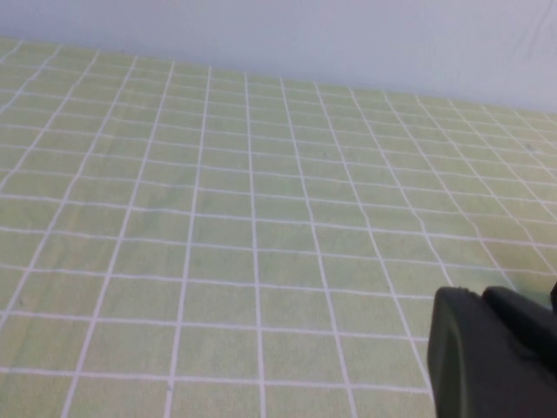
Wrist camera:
Query: From the camera, how far is pixel (21, 37) in mm?
Result: Roughly 732mm.
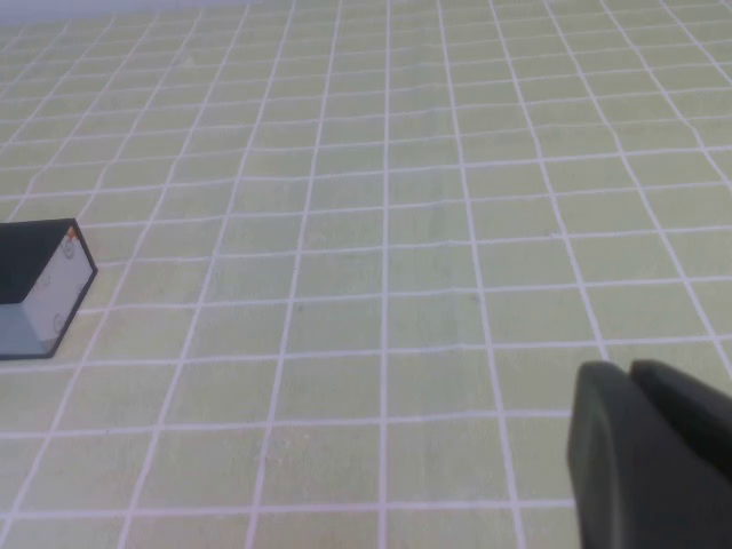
Query: From the camera, how far is pixel (724, 270) in mm?
Result: Roughly 345mm.
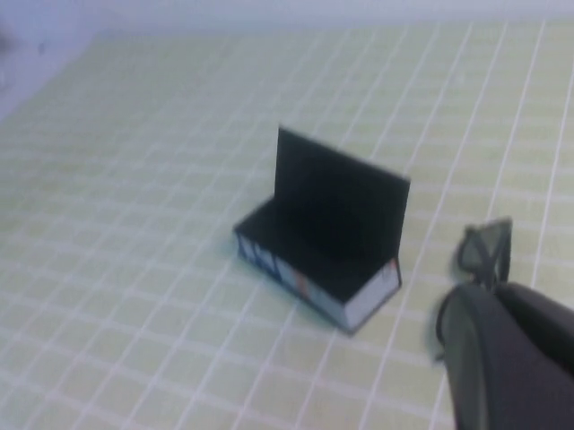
Query: From the camera, how far is pixel (407, 39) in mm?
Result: Roughly 835mm.
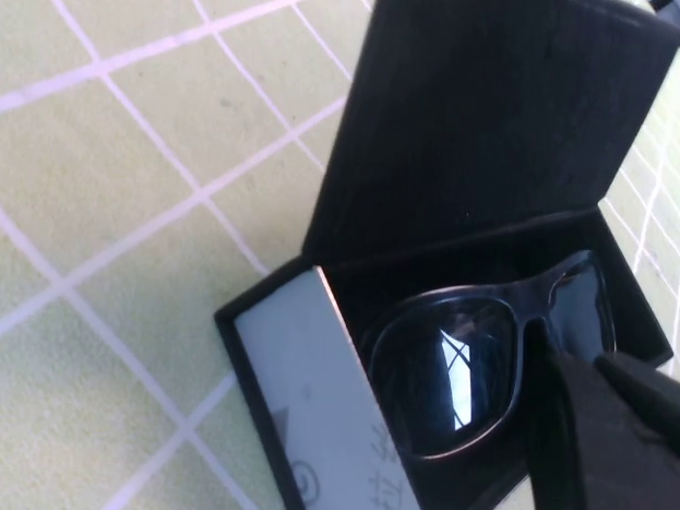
Query: From the camera, how far is pixel (466, 429) in mm?
Result: Roughly 153mm.
